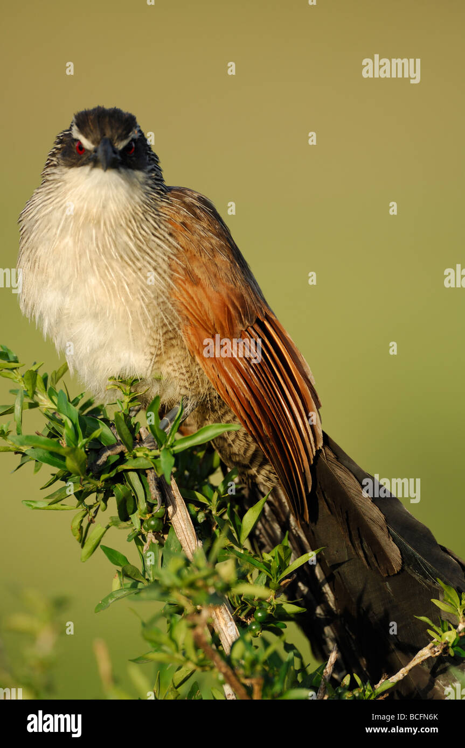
### Work out how far the surface at (160, 270) is from the camera's viewpoint.
The depth is 15.5 in.

### Work out how far the perched bird at pixel (224, 371) is from the camera's viewpoint.
The depth is 15.3 in.

### Work out how far the small branch at pixel (190, 549) is from the camera's viewpoint.
The depth is 11.9 in.

